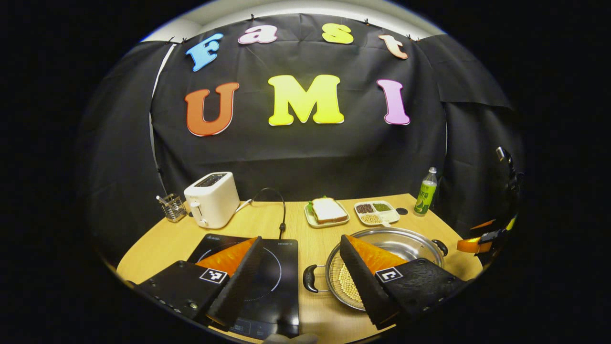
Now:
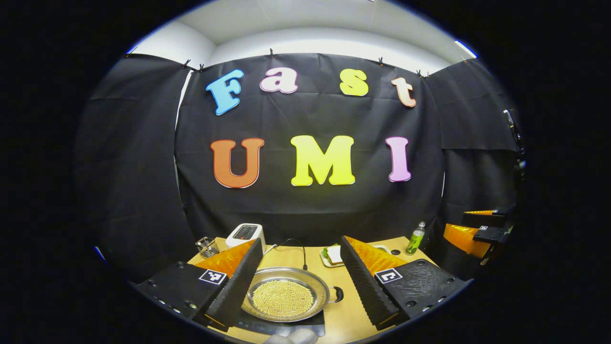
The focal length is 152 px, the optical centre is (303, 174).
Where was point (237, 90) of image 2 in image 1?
[215, 48]
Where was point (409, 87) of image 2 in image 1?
[399, 43]
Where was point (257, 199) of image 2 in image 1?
[230, 146]
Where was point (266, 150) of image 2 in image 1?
[241, 92]
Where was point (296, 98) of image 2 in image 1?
[275, 46]
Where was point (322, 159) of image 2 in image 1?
[304, 97]
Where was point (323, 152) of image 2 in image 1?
[305, 89]
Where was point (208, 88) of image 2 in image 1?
[187, 52]
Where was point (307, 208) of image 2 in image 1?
[287, 153]
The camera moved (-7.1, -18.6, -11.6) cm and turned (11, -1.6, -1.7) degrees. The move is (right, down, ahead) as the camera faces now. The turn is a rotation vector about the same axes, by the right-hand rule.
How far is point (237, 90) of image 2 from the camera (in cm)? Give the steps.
Same point in image 1: (215, 48)
Lens distortion: too large to triangulate
Estimated depth: about 73.7 cm
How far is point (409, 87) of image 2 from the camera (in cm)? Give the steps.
Same point in image 1: (399, 43)
Lens distortion: too large to triangulate
Estimated depth: about 74.1 cm
